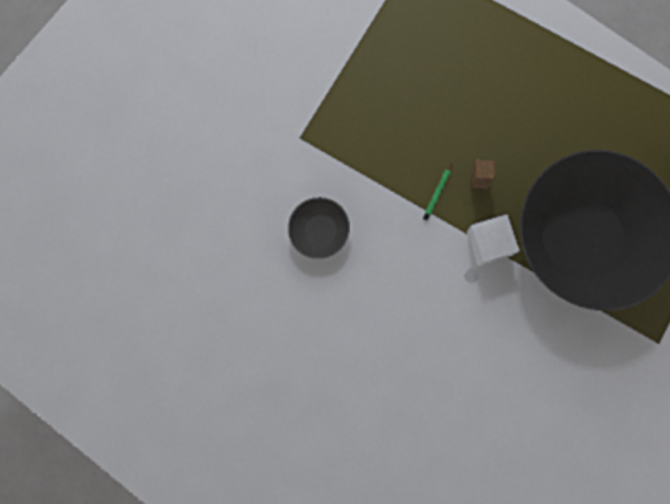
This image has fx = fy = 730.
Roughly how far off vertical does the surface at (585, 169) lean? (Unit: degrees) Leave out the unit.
27
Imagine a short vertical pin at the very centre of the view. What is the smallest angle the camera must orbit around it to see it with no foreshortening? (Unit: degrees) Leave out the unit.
82
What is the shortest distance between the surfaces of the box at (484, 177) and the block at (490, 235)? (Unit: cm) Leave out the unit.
5.3
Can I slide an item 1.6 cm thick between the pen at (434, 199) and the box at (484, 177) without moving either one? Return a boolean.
true
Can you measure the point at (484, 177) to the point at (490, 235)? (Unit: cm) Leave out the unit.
8.3
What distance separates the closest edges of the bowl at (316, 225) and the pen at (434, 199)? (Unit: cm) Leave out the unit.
11.2
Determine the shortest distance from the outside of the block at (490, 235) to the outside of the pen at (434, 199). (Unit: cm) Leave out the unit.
6.0
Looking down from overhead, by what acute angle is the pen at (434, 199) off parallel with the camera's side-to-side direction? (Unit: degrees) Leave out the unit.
64
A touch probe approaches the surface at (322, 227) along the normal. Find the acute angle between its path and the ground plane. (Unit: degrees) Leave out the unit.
90
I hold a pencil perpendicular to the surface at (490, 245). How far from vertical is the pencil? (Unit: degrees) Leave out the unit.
0
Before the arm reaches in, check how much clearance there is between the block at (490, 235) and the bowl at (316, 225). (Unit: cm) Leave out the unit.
17.6
